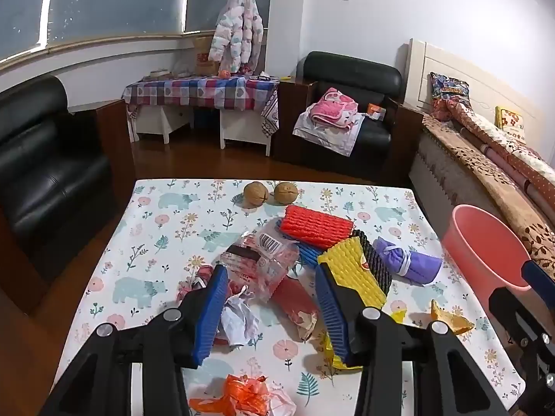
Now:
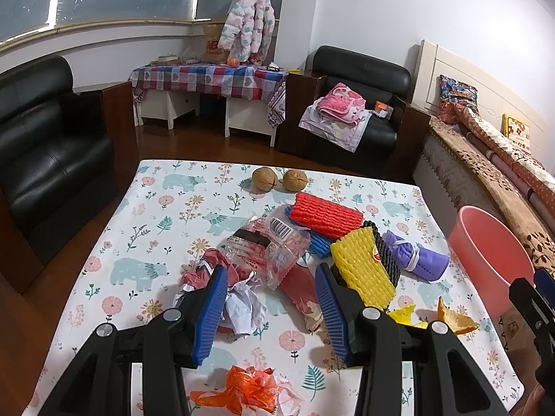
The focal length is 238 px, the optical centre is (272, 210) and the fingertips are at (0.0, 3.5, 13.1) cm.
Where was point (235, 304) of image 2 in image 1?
[229, 318]
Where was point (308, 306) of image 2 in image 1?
[300, 316]
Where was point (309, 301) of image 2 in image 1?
[300, 311]
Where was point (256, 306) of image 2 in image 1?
[249, 319]
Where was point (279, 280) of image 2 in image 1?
[270, 293]
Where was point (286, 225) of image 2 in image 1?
[275, 240]
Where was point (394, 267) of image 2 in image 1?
[385, 273]
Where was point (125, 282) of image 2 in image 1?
[126, 300]
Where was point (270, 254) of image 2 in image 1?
[261, 268]
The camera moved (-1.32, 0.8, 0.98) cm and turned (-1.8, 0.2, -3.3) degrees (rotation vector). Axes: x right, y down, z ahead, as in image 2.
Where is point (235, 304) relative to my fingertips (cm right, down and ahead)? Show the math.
Match in image 1: (229, 318)
Lens distortion: too large to triangulate
Depth by eye: about 18.5 cm
Right of the camera: about -3.1 cm
Down from the camera: about 7.8 cm
Offset = (right, down, depth) - fingertips = (-3.1, 7.8, 18.5) - (0.0, 3.5, 13.1) = (-3.1, 4.3, 5.4) cm
Would closing now pinch that exact spot? no
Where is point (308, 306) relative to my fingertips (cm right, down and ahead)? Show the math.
Match in image 1: (300, 316)
Lens distortion: too large to triangulate
Depth by eye: about 20.3 cm
Right of the camera: about 3.3 cm
Down from the camera: about 8.7 cm
Offset = (right, down, depth) - fingertips = (3.3, 8.7, 20.3) - (0.0, 3.5, 13.1) = (3.3, 5.2, 7.2) cm
Would closing now pinch that exact spot? no
